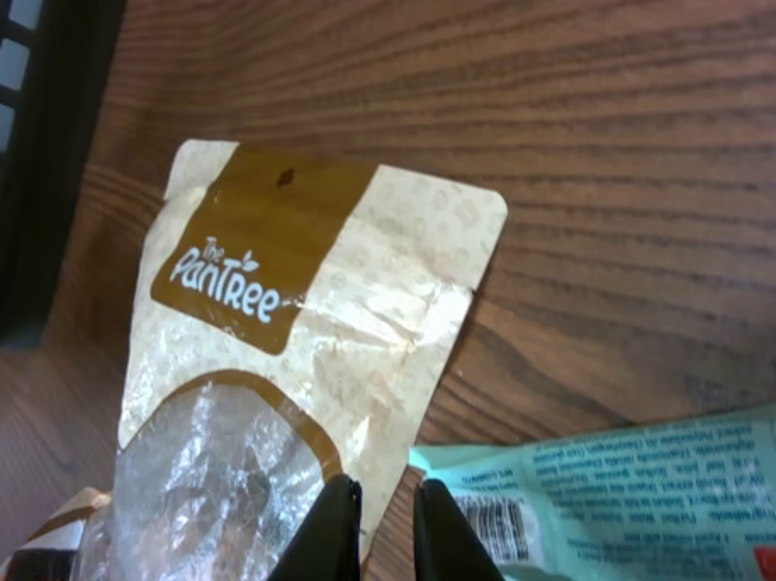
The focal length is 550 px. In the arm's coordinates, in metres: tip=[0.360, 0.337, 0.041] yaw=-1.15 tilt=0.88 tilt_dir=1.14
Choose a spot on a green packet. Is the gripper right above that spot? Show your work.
Green packet: at (771, 507)
Where the gripper would land: (529, 478)
Gap right in the picture ≈ 0.054 m
Gap up in the picture ≈ 0.005 m, after correcting for the viewing angle (in raw pixels, the point is below the landing spot)
Picture right, in the arm's axes = (cos(yaw), sin(yaw)) = (cos(-1.15), sin(-1.15)) = (0.408, -0.913)
Picture up, in the arm's axes = (-sin(yaw), cos(yaw)) = (0.913, 0.408)
Move = gap right × picture right + gap up × picture up = 0.054 × (0.408, -0.913) + 0.005 × (0.913, 0.408) = (0.027, -0.047) m
Target = tip + move = (0.360, 0.337) + (0.027, -0.047) = (0.387, 0.290) m
Length of the move = √(0.027² + (-0.047)²) = 0.054 m
Lined up (within 0.02 m)? 0.054 ≥ 0.02, so no
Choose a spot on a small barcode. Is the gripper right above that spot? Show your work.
Small barcode: at (481, 512)
Where the gripper would land: (529, 478)
Gap right in the picture ≈ -0.006 m
Gap up in the picture ≈ -0.006 m
Picture right, in the arm's axes = (cos(yaw), sin(yaw)) = (cos(-1.15), sin(-1.15)) = (0.408, -0.913)
Picture up, in the arm's axes = (-sin(yaw), cos(yaw)) = (0.913, 0.408)
Move = gap right × picture right + gap up × picture up = -0.006 × (0.408, -0.913) + (-0.006) × (0.913, 0.408) = (-0.008, 0.003) m
Target = tip + move = (0.360, 0.337) + (-0.008, 0.003) = (0.352, 0.340) m
Length of the move = √((-0.008)² + 0.003²) = 0.009 m
Lined up (within 0.02 m)? 0.009 < 0.02, so yes
